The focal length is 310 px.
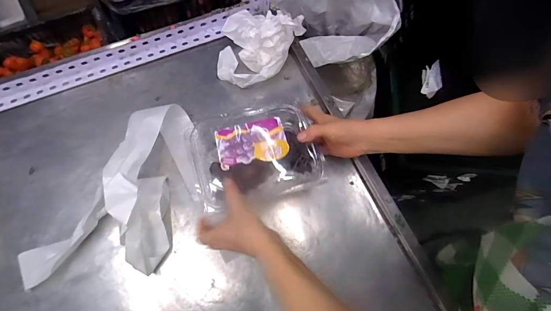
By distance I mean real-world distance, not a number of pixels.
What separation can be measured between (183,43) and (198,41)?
0.032 metres

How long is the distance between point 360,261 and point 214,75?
1.450 feet

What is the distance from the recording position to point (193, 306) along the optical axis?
0.487 m

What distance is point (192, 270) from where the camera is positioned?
50.6 cm

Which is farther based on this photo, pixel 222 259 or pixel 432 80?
pixel 432 80

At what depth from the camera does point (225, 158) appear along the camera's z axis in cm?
46.2

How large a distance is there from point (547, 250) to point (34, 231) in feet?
2.157

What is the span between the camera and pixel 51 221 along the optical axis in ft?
1.655

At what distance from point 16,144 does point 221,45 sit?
0.433 metres

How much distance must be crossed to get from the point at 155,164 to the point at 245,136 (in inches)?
7.81

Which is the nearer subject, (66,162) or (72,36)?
(66,162)

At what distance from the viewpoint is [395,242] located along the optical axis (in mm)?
532

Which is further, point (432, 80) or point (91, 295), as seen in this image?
point (432, 80)

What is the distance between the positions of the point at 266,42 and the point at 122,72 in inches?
11.71

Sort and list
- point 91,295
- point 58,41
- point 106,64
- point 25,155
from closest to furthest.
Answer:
point 91,295 → point 25,155 → point 106,64 → point 58,41

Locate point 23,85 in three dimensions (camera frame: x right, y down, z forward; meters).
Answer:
(-0.478, -0.132, 0.559)

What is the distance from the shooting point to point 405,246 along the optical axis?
1.722 feet

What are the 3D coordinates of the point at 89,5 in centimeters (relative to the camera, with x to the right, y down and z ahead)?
(-64.1, -51.6, 103.1)

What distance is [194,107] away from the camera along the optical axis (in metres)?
0.602

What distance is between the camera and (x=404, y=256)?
52.3 cm

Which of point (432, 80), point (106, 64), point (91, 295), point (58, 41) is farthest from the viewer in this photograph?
point (58, 41)

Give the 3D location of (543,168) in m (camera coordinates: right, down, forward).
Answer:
(0.208, 0.010, 0.257)

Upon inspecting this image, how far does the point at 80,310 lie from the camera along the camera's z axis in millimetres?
466
